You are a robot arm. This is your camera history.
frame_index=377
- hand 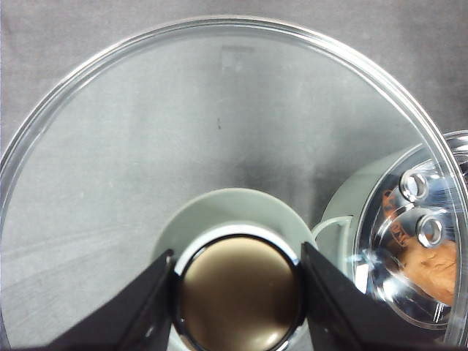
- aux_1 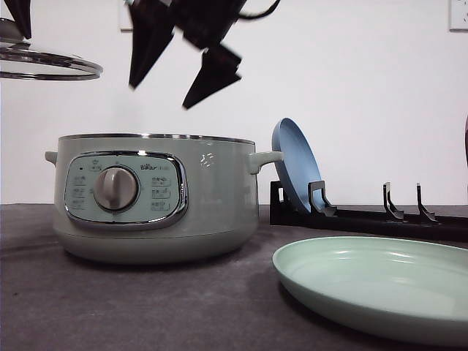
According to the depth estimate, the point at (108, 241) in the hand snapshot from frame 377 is 40 centimetres from the camera.
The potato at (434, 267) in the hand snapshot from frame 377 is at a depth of 30 centimetres.
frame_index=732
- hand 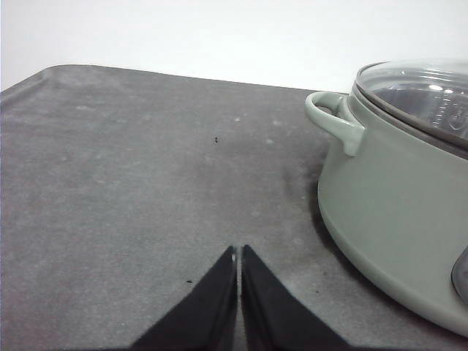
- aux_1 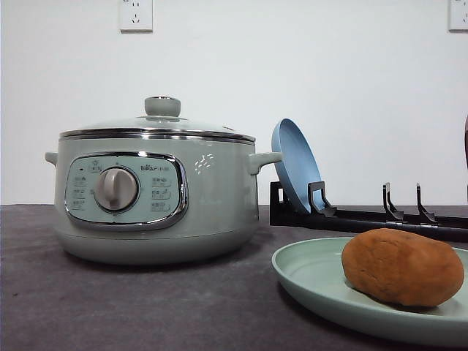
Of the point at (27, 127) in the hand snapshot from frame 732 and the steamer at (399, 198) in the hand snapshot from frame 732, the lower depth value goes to the steamer at (399, 198) in the hand snapshot from frame 732.
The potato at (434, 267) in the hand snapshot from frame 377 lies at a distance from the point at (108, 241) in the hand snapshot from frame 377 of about 35 centimetres.
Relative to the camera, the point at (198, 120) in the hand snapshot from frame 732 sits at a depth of 52 centimetres.
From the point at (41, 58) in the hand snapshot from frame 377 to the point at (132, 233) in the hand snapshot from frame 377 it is 27 centimetres.
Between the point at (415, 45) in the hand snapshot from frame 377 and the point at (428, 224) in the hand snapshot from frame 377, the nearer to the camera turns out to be the point at (428, 224) in the hand snapshot from frame 377.
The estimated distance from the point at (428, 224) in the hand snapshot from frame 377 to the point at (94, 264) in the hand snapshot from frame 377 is 36 centimetres.
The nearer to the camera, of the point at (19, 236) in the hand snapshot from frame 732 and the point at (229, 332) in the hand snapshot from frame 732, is the point at (229, 332) in the hand snapshot from frame 732.
